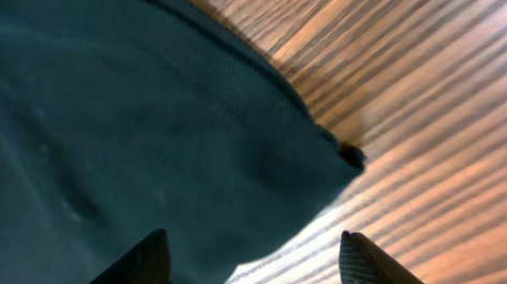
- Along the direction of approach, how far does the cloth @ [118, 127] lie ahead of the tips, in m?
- 0.037 metres
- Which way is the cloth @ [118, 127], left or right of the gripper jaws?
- left
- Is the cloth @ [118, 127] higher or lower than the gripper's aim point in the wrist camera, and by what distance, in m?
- 0.018 metres up
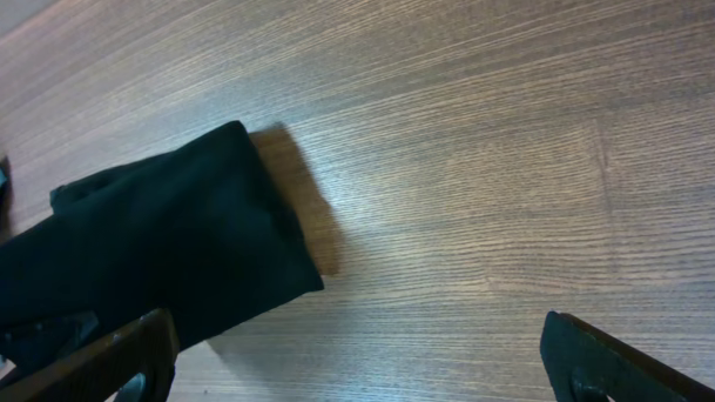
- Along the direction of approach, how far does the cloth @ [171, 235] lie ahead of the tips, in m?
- 0.165 metres
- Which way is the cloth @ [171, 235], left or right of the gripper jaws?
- left
